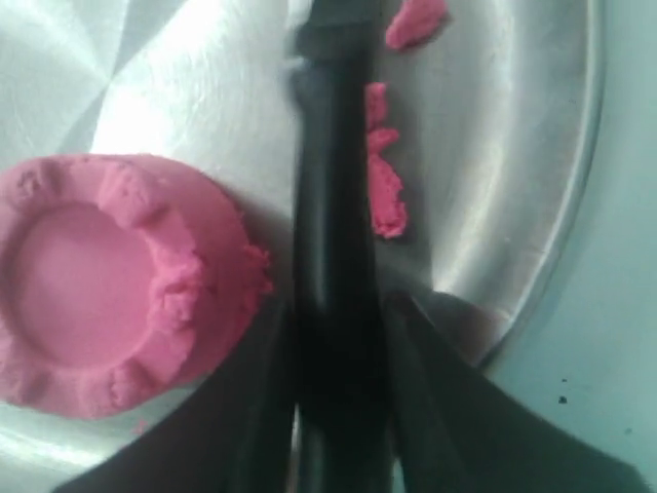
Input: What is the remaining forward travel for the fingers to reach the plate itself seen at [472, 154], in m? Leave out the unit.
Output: 0.03
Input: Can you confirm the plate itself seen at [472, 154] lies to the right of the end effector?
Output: yes
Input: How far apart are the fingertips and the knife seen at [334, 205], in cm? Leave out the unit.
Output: 4
